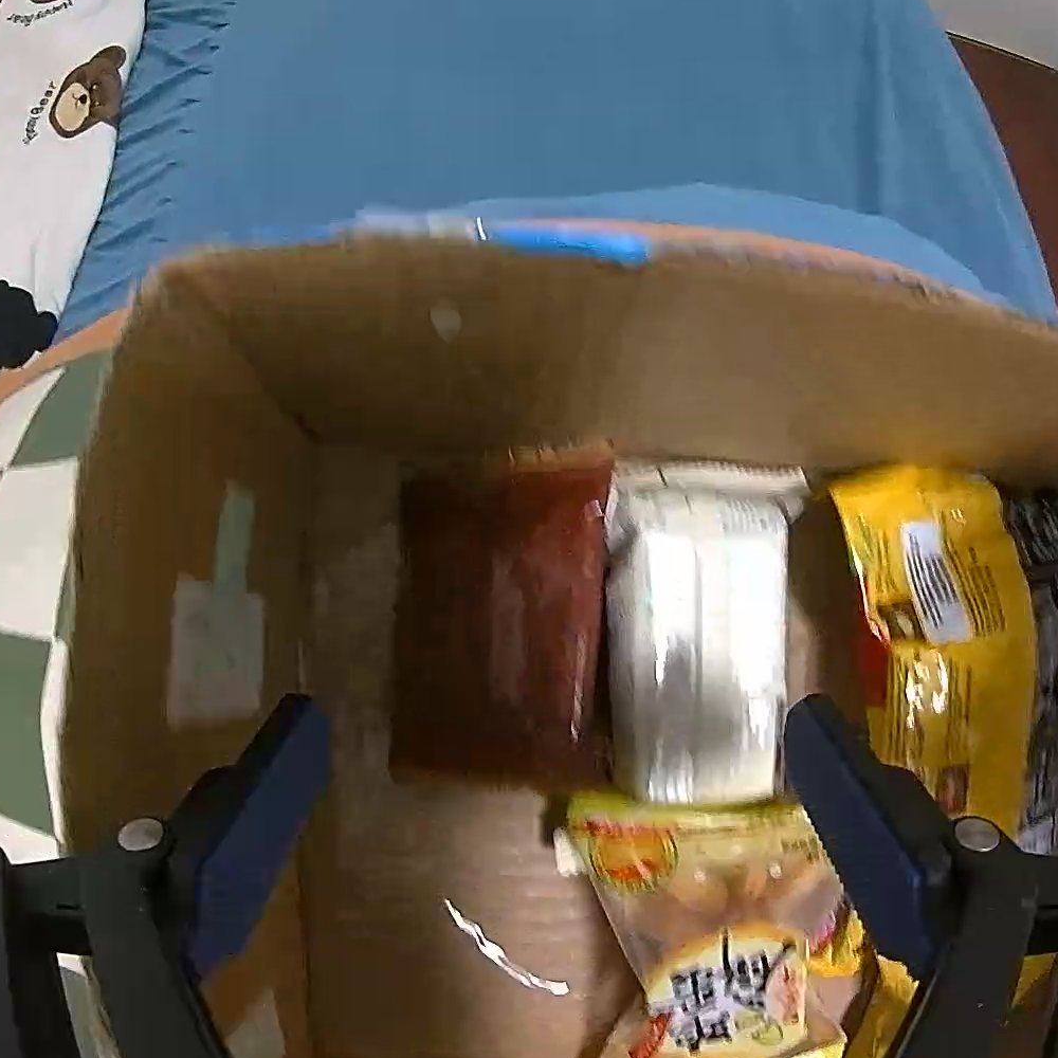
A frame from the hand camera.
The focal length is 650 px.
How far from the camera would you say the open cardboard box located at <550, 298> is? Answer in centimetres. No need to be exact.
I'd estimate 10 cm.
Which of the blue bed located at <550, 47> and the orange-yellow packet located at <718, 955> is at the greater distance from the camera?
The blue bed lies farther out.
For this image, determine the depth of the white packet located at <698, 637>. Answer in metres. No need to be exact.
Its depth is about 0.15 m.
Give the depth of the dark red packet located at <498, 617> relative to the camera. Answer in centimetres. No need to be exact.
Estimated at 16 cm.
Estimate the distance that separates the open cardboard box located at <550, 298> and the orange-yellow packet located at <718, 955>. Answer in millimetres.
Straight line: 152 mm.
